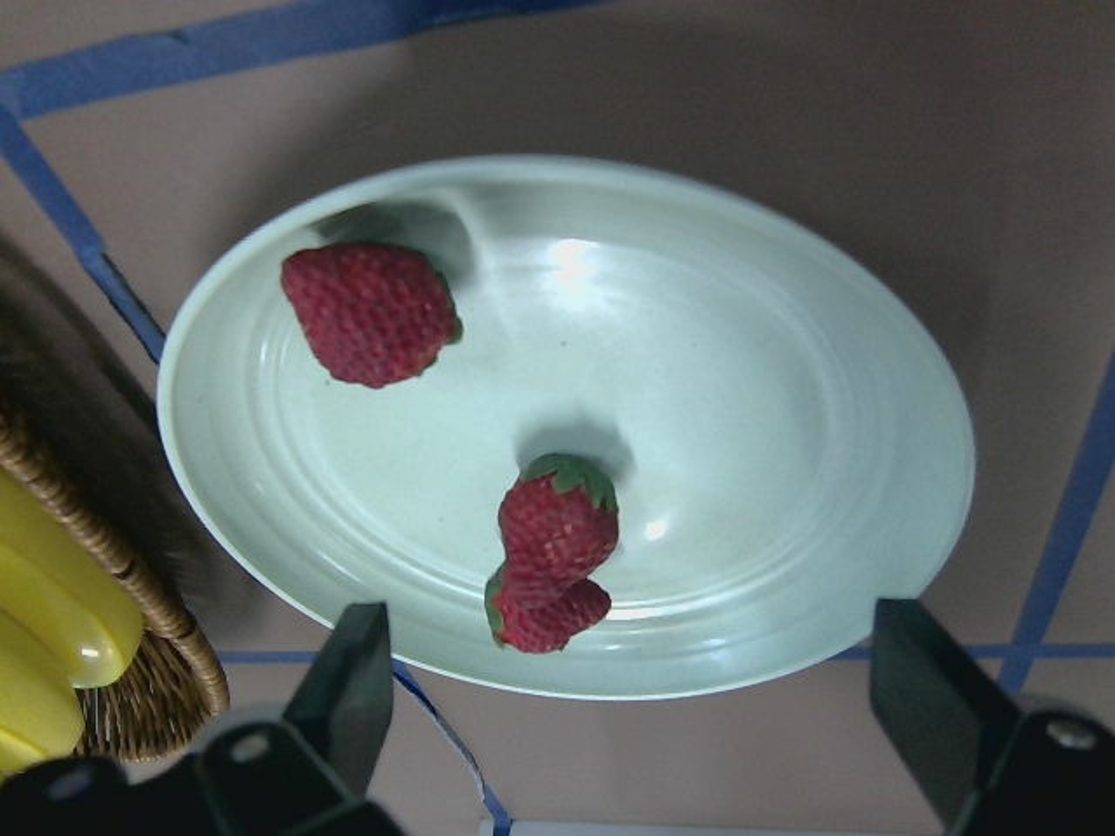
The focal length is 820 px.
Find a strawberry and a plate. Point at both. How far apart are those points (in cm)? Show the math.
Strawberry: at (373, 305), depth: about 15.8 cm
Plate: at (664, 331), depth: about 18.4 cm
Gap in the image plane: about 5.9 cm
Depth gap = 18.4 - 15.8 = 2.6 cm
Total distance = sqrt(gap in the image plane^2 + depth gap^2) = sqrt(5.9^2 + 2.6^2) = 6.4 cm
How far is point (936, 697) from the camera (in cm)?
11.8
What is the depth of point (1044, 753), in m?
0.09
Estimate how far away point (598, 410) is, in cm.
20.6
